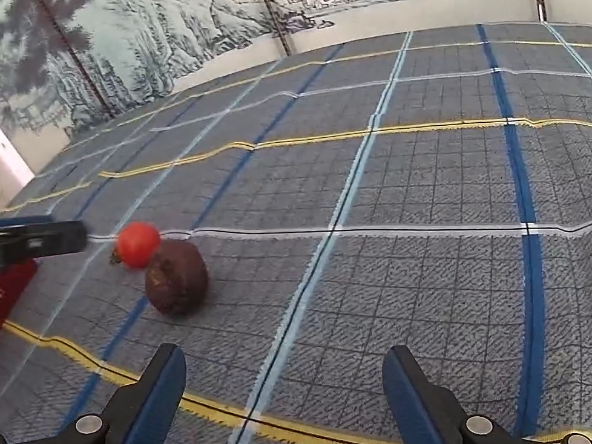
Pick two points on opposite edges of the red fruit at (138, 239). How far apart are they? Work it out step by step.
Actual size ≈ 3.3 cm
Edge pixels: (122, 264), (149, 223)
Size in pixels = √((149 - 122)² + (264 - 223)²) = 49 px
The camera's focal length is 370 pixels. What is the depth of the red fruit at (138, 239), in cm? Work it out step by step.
Distance = focal length × actual size / size in pixels = 370 × 3.3 / 49 = 24.9 cm
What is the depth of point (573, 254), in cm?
13.1
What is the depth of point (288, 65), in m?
0.495
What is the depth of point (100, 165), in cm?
48.0
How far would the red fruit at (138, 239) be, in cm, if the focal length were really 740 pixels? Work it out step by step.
Distance = focal length × actual size / size in pixels = 740 × 3.3 / 49 = 49.8 cm
